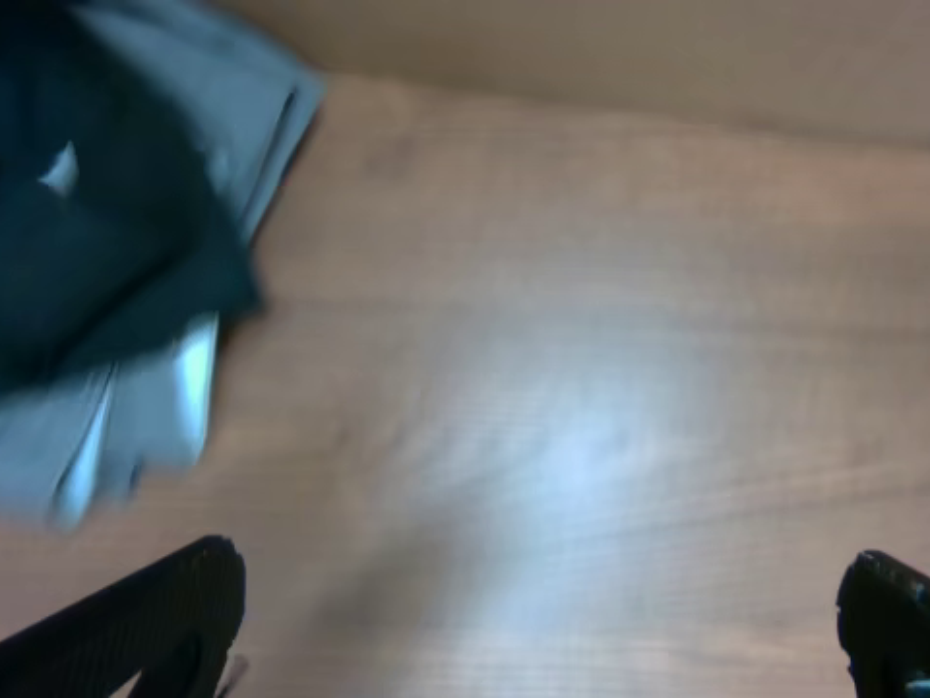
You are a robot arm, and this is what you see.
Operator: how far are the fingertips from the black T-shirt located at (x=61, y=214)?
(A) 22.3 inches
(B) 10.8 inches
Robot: (B)
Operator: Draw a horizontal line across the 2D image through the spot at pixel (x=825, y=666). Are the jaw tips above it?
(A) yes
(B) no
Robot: (A)
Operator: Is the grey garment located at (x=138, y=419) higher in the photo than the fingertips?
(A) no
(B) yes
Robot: (B)
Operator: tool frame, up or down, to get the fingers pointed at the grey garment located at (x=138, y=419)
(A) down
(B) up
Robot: (A)
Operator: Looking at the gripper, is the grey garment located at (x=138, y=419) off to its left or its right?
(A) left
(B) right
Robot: (A)
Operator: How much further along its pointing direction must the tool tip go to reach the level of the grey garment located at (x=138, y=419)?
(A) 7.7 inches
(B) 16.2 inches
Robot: (A)
